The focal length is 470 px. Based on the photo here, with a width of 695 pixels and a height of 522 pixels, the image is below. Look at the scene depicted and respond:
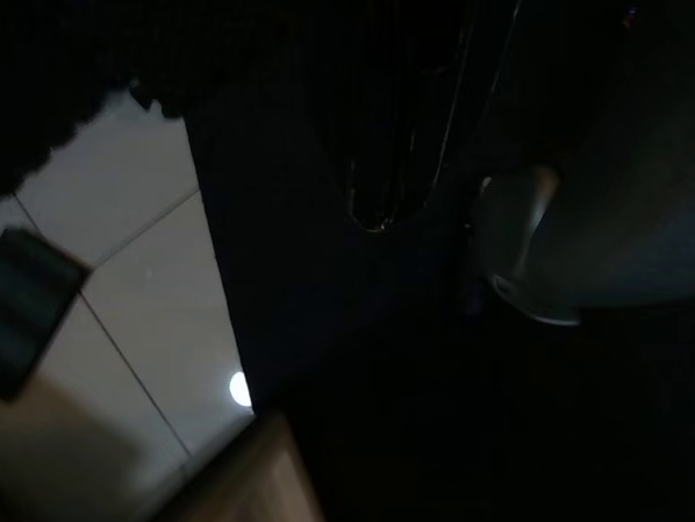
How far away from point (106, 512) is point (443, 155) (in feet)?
3.12

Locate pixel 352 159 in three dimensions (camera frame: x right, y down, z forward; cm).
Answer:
(0.1, -1.7, 8.1)

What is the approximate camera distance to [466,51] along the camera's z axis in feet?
0.21

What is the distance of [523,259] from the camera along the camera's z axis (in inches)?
12.88

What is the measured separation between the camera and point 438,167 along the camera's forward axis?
83mm

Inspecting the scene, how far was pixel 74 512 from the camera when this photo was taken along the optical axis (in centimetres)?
80.7

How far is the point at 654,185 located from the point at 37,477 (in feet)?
3.27

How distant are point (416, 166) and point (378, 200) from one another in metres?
0.01

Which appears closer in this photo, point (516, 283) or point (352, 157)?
point (352, 157)

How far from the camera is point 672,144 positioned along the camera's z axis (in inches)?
6.87

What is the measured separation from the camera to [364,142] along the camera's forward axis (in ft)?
0.25

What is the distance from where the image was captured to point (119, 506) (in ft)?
2.61

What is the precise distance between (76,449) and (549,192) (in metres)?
0.86

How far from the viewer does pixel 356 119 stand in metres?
0.07

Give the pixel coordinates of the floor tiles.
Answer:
[123, 244]

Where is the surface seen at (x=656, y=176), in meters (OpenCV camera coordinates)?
(0.120, -0.033, 0.183)

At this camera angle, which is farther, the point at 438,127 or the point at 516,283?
the point at 516,283
